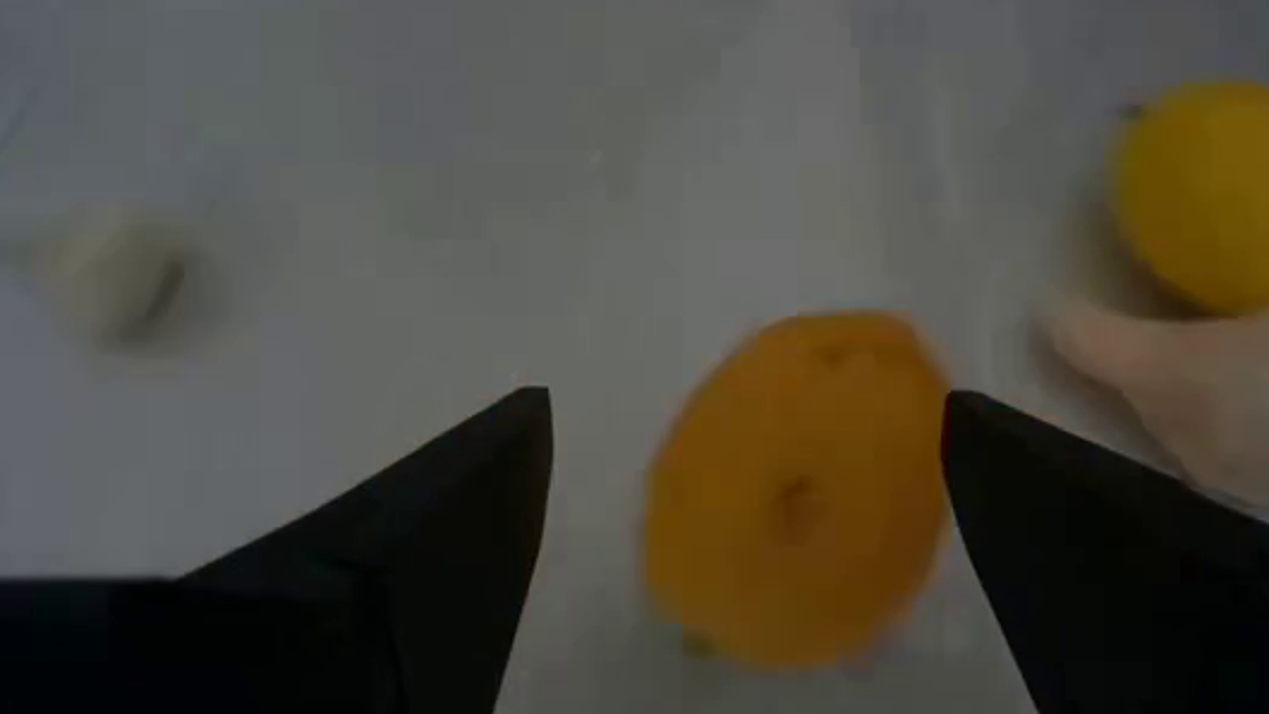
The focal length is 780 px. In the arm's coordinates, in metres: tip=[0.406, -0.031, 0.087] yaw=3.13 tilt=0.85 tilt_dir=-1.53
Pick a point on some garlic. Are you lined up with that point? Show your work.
Garlic: at (1265, 391)
Going straight down, the gripper lands at: (756, 486)
Gap right in the picture ≈ 0.103 m
Gap up in the picture ≈ 0.021 m
Picture right, in the arm's axes = (cos(yaw), sin(yaw)) = (cos(3.13), sin(3.13)) = (-1.000, 0.012)
Picture up, in the arm's axes = (-sin(yaw), cos(yaw)) = (-0.012, -1.000)
Move = gap right × picture right + gap up × picture up = 0.103 × (-1.000, 0.012) + 0.021 × (-0.012, -1.000) = (-0.103, -0.020) m
Target = tip + move = (0.406, -0.031) + (-0.103, -0.020) = (0.303, -0.051) m
Length of the move = √((-0.103)² + (-0.020)²) = 0.105 m
Lined up (within 0.02 m)? 0.105 ≥ 0.02, so no
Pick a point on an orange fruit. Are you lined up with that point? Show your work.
Orange fruit: at (796, 504)
Going straight down, the gripper lands at: (756, 486)
Gap right in the picture ≈ 0.007 m
Gap up in the picture ≈ -0.003 m
Picture right, in the arm's axes = (cos(yaw), sin(yaw)) = (cos(3.13), sin(3.13)) = (-1.000, 0.012)
Picture up, in the arm's axes = (-sin(yaw), cos(yaw)) = (-0.012, -1.000)
Move = gap right × picture right + gap up × picture up = 0.007 × (-1.000, 0.012) + (-0.003) × (-0.012, -1.000) = (-0.007, 0.003) m
Target = tip + move = (0.406, -0.031) + (-0.007, 0.003) = (0.399, -0.028) m
Length of the move = √((-0.007)² + 0.003²) = 0.008 m
Lined up (within 0.02 m)? 0.008 < 0.02, so yes
